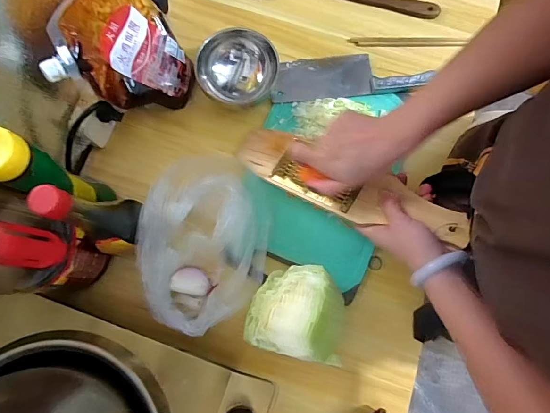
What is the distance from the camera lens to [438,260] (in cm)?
37.5

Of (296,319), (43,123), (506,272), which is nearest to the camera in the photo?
(506,272)

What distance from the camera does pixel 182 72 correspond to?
55.5 cm

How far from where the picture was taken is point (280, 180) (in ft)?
1.699

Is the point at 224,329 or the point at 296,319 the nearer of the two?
the point at 296,319

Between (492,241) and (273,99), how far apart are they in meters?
0.426

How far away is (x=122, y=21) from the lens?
470 mm

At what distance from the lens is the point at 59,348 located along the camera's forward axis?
0.422 metres

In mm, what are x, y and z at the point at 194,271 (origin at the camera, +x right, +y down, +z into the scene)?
(-121, 97, 520)

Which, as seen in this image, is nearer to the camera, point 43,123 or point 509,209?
point 509,209

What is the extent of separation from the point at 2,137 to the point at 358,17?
0.592 metres

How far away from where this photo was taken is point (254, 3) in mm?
641

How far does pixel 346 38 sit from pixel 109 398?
0.661 m

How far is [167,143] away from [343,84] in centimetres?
31.7

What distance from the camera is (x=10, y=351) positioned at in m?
0.415

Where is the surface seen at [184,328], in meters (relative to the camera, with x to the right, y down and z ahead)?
(-0.123, 0.166, 0.469)

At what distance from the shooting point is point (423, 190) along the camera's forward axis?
431mm

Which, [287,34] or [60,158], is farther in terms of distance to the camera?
[287,34]

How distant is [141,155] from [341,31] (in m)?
0.424

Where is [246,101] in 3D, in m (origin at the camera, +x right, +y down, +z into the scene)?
(-0.047, -0.172, 0.562)

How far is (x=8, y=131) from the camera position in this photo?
0.352 m

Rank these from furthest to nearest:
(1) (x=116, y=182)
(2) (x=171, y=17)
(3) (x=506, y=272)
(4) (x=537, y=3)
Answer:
(2) (x=171, y=17) → (1) (x=116, y=182) → (4) (x=537, y=3) → (3) (x=506, y=272)

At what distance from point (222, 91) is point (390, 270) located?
390 millimetres
